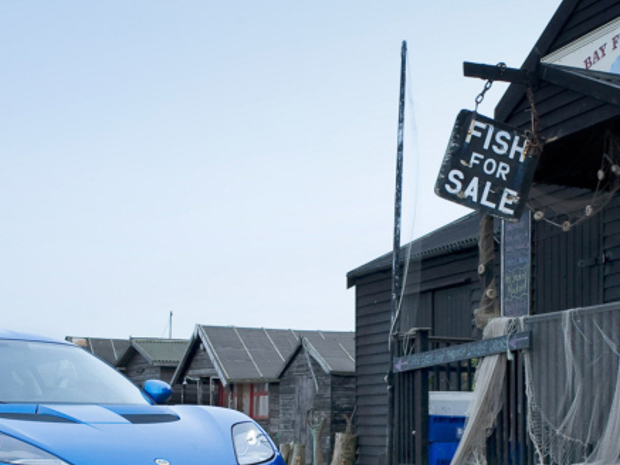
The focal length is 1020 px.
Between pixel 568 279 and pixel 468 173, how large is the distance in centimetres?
290

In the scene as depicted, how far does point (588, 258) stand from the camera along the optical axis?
1065 centimetres

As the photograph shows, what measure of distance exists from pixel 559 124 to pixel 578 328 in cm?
211

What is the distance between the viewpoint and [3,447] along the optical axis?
4.20 metres

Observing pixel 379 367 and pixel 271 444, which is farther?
pixel 379 367

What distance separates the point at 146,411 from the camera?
5004mm

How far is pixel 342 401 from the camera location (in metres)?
22.2

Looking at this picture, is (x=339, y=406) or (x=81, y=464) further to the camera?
(x=339, y=406)

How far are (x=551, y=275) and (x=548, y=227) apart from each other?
0.55 metres

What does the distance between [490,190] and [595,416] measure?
2251mm

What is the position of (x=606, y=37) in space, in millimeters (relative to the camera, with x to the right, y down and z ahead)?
(3091, -2025, 10825)

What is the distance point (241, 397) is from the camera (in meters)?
29.2

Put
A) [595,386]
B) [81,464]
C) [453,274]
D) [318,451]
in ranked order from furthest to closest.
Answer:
[318,451] > [453,274] > [595,386] > [81,464]

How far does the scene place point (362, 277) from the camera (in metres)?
17.0

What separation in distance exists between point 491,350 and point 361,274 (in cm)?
840

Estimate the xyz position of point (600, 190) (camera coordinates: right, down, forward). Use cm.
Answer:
(285, -40, 1006)

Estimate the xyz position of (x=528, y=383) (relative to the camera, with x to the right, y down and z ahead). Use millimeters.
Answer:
(1719, 1190, 7985)

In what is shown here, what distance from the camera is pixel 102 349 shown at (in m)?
43.8

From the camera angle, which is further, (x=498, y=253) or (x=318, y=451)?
(x=318, y=451)

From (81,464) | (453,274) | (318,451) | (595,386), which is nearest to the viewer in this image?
(81,464)

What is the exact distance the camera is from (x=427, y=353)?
9139 millimetres

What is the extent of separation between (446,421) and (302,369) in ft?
43.0

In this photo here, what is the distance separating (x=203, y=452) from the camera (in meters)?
4.58
